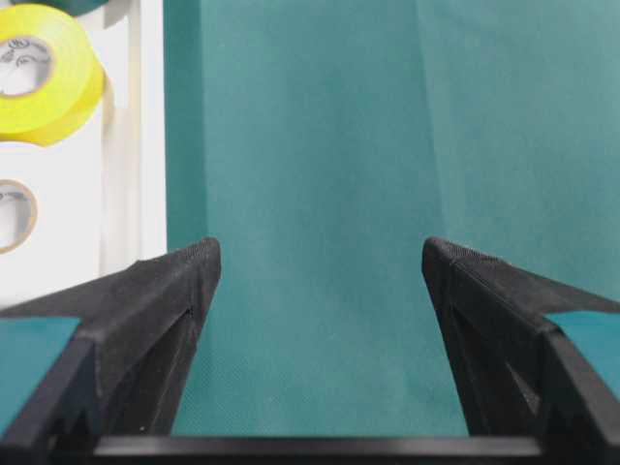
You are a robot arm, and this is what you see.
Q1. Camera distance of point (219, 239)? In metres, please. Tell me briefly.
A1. That's 0.297m.

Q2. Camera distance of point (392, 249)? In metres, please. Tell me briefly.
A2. That's 0.294m.

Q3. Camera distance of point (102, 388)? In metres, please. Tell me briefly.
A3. That's 0.097m.

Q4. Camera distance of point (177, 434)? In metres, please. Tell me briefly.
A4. That's 0.267m.

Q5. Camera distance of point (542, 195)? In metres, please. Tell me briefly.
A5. That's 0.302m.

